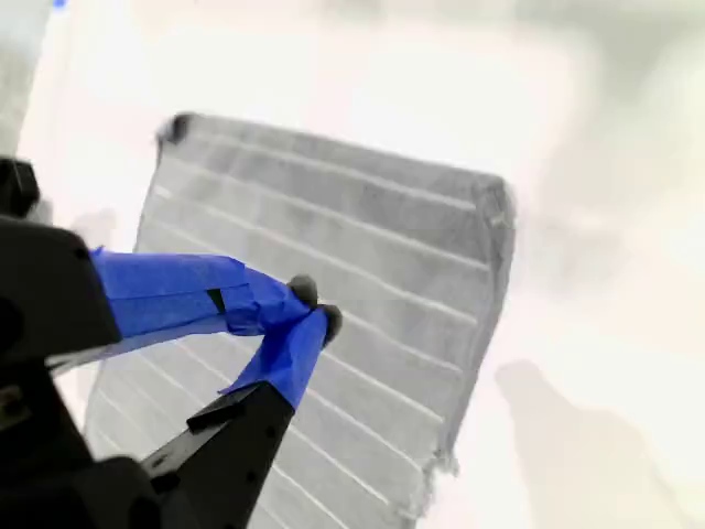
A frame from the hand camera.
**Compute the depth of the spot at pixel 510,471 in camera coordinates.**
The spot at pixel 510,471 has a depth from the camera of 0.195 meters.

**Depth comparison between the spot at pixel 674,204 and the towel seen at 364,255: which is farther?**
Between the spot at pixel 674,204 and the towel seen at 364,255, the object deeper in the scene is the towel seen at 364,255.

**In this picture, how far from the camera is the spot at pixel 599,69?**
The depth of the spot at pixel 599,69 is 0.184 meters.

